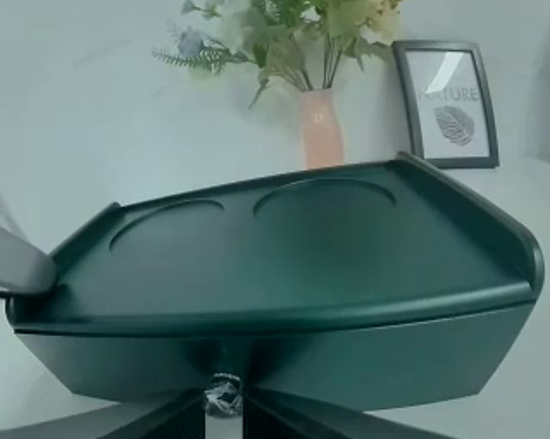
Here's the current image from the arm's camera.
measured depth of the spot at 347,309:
3.2 inches
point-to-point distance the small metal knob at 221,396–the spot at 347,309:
2.5 inches
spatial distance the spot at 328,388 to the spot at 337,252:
2.6 inches
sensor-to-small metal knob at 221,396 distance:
3.6 inches
